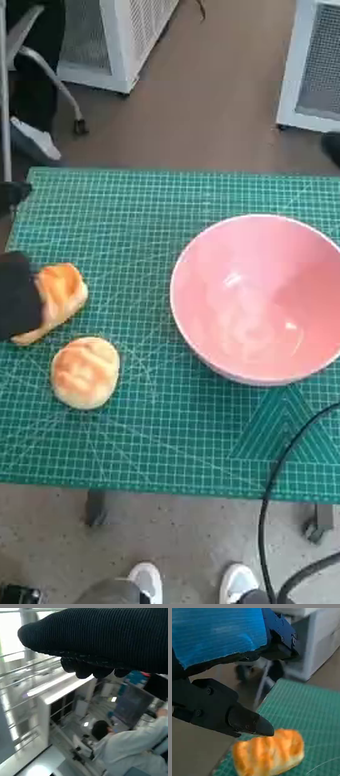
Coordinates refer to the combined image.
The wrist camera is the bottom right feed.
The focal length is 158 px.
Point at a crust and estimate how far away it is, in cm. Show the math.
Position in the image: (267, 754)
Edges: (234, 765), (303, 745)
Size in pixels = √((303 - 234)² + (765 - 745)²) = 72 px
True size ≈ 9.9 cm
Distance from the camera = focal length × true size / size in pixels = 158 × 9.9 / 72 = 21.7 cm
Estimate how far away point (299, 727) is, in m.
0.31
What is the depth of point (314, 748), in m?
0.28
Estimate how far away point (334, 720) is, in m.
0.33
